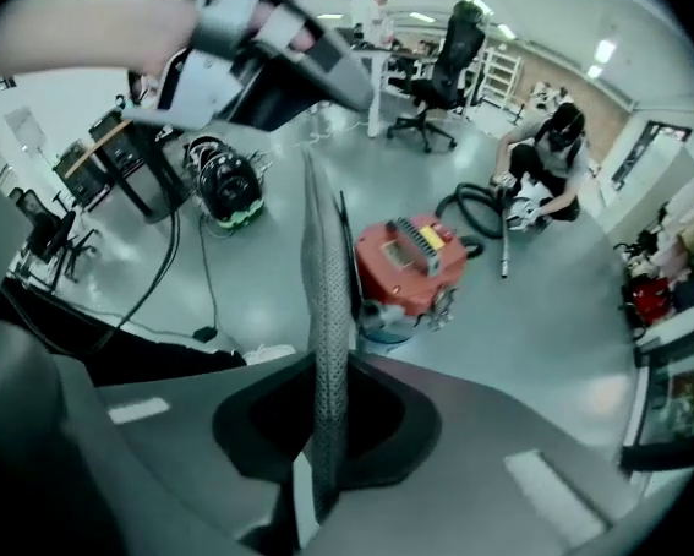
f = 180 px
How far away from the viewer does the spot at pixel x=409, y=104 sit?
1958 millimetres, roughly.
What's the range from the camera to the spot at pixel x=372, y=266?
Its depth is about 334 millimetres.
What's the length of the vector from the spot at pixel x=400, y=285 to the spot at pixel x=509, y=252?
Estimated: 958 millimetres.
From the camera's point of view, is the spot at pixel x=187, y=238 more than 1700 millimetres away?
no
